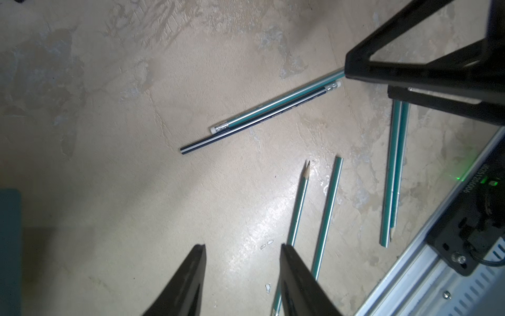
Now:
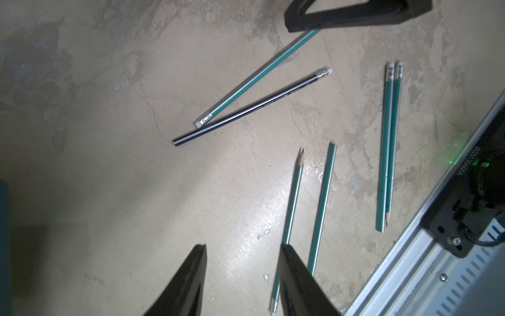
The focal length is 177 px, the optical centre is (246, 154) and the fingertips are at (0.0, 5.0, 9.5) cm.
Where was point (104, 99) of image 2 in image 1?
[113, 106]
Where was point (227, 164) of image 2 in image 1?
[233, 173]
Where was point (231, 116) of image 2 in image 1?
[239, 127]
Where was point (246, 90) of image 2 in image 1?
[254, 101]
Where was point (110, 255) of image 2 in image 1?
[115, 259]
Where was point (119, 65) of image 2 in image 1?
[129, 73]
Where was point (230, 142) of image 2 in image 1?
[236, 152]
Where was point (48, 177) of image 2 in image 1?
[57, 181]
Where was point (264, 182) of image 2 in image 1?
[269, 193]
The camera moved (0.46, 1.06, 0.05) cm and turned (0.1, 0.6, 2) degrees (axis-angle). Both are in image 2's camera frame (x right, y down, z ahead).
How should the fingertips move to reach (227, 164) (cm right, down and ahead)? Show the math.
Match in image 1: (233, 173)
Lens distortion: small
Corrected for the turn = (233, 173) rotated by (-0.1, -0.6, -2) degrees = (232, 174)
Shift in y = 174 - 164 = 10 px
Pixels from centre = 174 - 154 = 20 px
Depth = (focal length * move down - pixels from centre * move ahead) / shift = (177 * 1.06 - 20 * 0.05) / 10 = (187.62 - 1) / 10 = 186.62 / 10 = 18.7 cm
Right of the camera = (x - centre x) * depth / focal length = (227 - 246) * 18.7 / 177 = -2.0 cm
Down from the camera = (y - centre y) * depth / focal length = (164 - 154) * 18.7 / 177 = 1.1 cm
From the fingertips = (right, down, depth) - fingertips = (-2.0, 1.1, 18.7) - (0.0, 5.0, 9.5) = (-2.0, -3.9, 9.2) cm
Between the fingers? no
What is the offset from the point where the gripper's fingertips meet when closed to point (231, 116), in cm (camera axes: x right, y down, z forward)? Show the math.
Match in image 1: (239, 127)
Lens distortion: small, but non-square pixels can throw off triangulation
Estimated depth ≈ 18.5 cm
Right of the camera ≈ -1.6 cm
Down from the camera ≈ -3.7 cm
From the fingertips = (right, down, depth) - fingertips = (-1.6, -3.7, 18.5) - (0.0, 5.0, 9.5) = (-1.6, -8.7, 9.0) cm
Between the fingers? no
